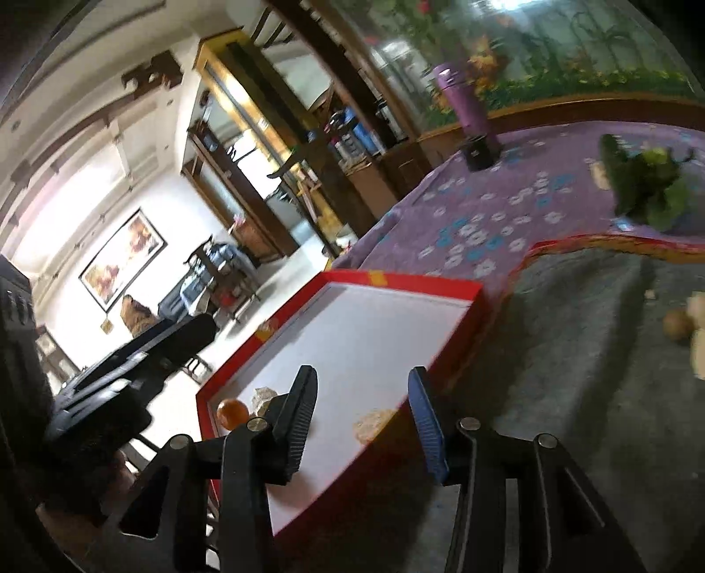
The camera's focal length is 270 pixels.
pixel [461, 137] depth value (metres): 1.11
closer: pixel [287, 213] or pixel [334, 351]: pixel [334, 351]
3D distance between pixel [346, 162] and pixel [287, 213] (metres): 3.59
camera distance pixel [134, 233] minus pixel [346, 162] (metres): 1.99
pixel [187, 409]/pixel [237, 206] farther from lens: pixel [237, 206]
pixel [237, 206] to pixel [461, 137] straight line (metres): 3.75
